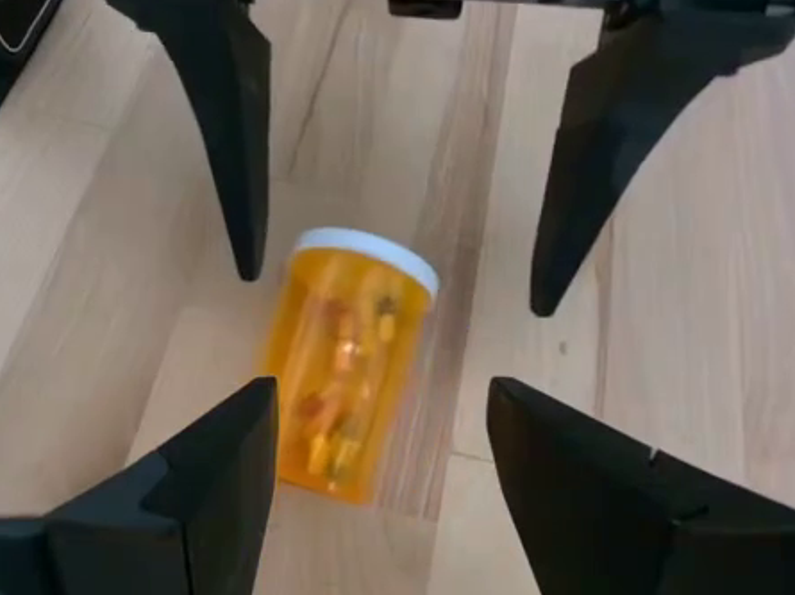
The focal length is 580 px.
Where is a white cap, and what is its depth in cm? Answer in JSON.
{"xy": [372, 245], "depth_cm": 15.1}
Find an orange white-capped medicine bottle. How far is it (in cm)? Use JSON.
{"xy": [361, 284], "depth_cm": 15.0}
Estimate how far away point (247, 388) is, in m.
0.100
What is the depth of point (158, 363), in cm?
18.1
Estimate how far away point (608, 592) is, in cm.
6.9
